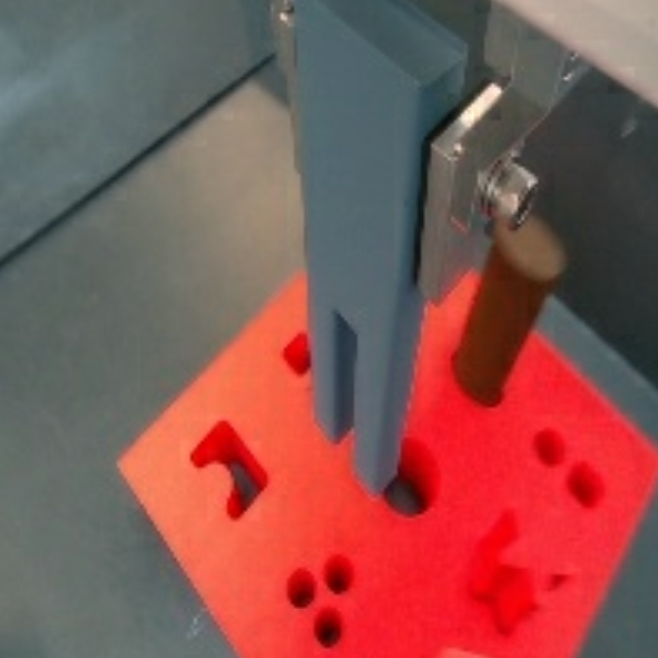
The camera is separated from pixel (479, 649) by 265 mm.
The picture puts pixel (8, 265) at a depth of 416 mm.
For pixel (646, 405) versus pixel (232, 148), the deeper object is pixel (232, 148).
